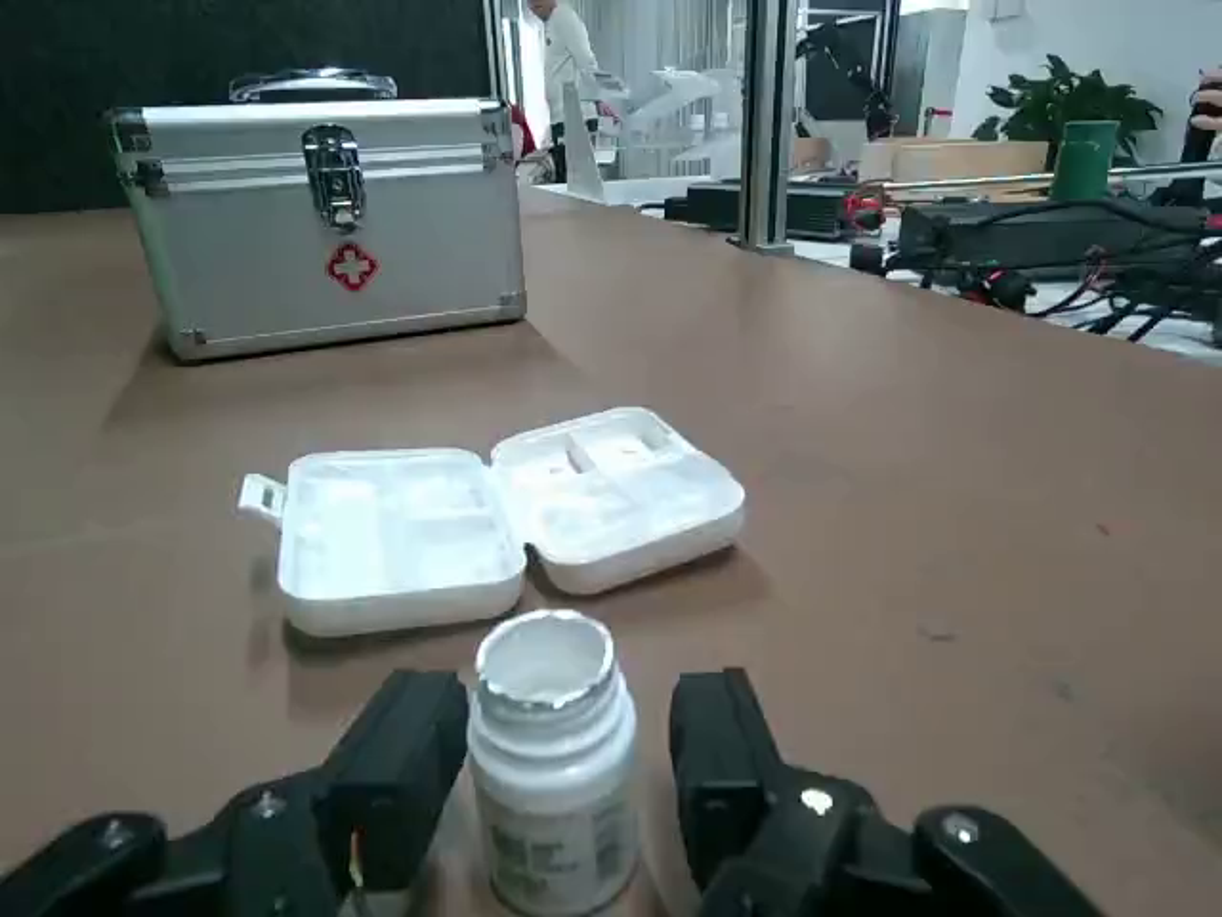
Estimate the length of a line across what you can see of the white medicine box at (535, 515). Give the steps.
Real size ≈ 15.3 cm
Edge pixels: (279, 554), (740, 485)
Apparent size = √((740 - 279)² + (554 - 485)²) = 466 px
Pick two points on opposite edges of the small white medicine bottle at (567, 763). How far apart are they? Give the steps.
Real size ≈ 3.0 cm
Edge pixels: (472, 766), (635, 761)
Apparent size = √((635 - 472)² + (766 - 761)²) = 163 px
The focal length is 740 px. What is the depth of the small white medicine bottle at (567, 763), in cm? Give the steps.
Distance from the camera = focal length · real size / apparent size = 740 · 3.0 / 163 = 13.6 cm
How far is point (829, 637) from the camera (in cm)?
22.3
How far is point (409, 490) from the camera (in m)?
0.289
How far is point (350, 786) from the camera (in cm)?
10.8
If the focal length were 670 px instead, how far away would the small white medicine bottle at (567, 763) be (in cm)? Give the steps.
Distance from the camera = focal length · real size / apparent size = 670 · 3.0 / 163 = 12.3 cm
